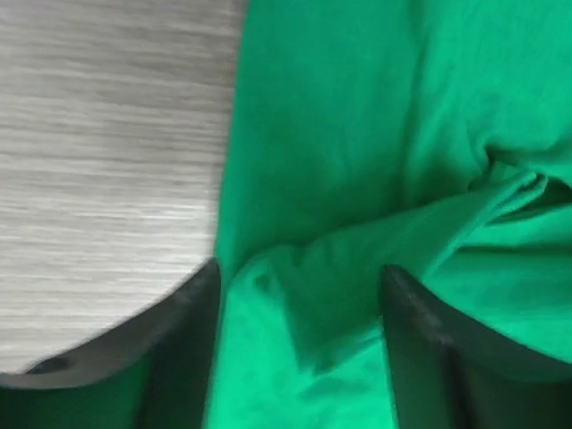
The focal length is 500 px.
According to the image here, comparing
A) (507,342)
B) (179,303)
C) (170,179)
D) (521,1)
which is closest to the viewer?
(507,342)

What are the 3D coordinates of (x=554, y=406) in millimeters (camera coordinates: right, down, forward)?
(26, 18, 46)

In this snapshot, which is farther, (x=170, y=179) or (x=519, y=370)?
(x=170, y=179)

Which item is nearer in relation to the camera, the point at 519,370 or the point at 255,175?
the point at 519,370

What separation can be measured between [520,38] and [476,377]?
0.126 meters

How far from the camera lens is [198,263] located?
192 millimetres

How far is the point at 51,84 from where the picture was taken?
0.499 feet

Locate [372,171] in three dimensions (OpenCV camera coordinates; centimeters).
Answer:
(2.9, -1.5, 16.9)

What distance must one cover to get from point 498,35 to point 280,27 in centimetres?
6.8

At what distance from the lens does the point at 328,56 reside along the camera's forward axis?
151mm

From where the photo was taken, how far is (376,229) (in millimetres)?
166

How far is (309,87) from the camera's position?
6.12 inches

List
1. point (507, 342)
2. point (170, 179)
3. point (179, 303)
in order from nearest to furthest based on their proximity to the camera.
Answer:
point (507, 342) < point (179, 303) < point (170, 179)

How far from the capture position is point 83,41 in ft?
0.484

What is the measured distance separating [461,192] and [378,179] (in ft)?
0.095

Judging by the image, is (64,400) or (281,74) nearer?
(64,400)

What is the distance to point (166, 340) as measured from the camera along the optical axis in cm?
8.7

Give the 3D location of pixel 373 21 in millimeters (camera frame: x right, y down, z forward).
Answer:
(26, -58, 147)

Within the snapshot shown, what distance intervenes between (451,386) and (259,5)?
11.6 centimetres

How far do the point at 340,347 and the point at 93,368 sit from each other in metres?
0.096

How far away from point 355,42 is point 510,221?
3.41 inches

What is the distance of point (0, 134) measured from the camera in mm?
157

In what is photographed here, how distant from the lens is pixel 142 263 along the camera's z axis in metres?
0.188
